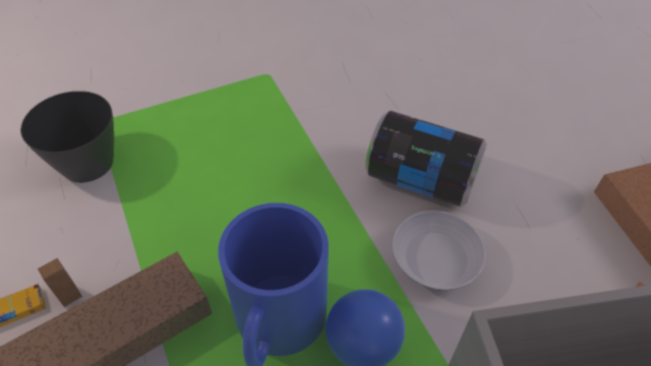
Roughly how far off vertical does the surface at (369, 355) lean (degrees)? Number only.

27

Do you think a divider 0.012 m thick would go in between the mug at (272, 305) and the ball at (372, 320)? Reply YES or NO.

NO

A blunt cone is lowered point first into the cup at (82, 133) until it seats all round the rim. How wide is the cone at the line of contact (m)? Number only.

0.088

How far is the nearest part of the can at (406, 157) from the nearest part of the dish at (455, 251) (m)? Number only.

0.011

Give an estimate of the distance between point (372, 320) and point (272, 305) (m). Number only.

0.084

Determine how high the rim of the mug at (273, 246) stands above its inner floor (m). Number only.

0.108

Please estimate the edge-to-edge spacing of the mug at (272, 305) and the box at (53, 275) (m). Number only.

0.145

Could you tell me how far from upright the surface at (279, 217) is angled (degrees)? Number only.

0

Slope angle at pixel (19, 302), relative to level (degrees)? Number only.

0

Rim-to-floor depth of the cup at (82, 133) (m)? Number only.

0.064

